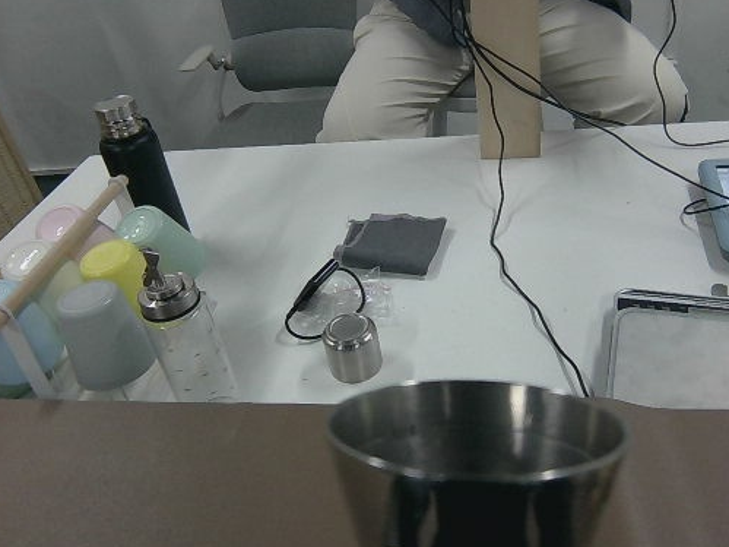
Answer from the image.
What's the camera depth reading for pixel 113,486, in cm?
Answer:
52.3 centimeters
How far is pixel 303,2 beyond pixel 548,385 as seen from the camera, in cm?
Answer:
141.6 centimeters
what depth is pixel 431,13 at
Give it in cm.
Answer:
128.7 centimeters
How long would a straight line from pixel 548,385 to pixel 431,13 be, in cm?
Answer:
87.0 centimeters
